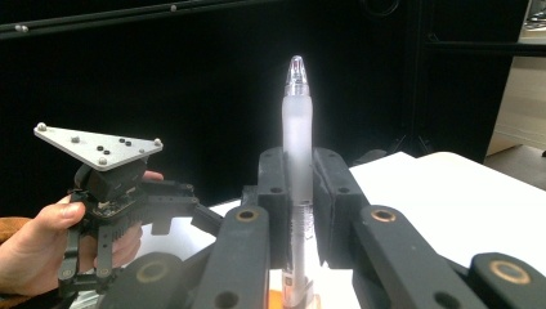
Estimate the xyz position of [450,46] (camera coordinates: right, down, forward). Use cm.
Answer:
(62.6, -37.7, 97.9)

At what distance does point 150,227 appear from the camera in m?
0.430

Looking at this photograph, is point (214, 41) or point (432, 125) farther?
point (432, 125)

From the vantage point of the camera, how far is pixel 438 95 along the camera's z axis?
1.070 m

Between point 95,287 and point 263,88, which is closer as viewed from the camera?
point 95,287

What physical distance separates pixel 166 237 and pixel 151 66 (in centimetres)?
46.5

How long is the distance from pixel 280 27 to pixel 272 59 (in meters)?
0.090

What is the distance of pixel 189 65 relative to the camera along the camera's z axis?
2.364ft

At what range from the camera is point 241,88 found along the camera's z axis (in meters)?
0.791

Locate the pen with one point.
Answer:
(296, 129)

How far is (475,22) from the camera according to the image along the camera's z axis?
96.5cm

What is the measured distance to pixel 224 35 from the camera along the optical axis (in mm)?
734

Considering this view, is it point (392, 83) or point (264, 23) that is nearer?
point (264, 23)

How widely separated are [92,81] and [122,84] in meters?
0.065

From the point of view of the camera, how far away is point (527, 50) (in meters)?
0.839

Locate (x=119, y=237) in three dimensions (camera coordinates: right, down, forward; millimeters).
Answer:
(-133, 73, 241)

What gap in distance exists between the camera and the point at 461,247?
0.990ft

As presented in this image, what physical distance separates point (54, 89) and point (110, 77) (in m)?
0.116
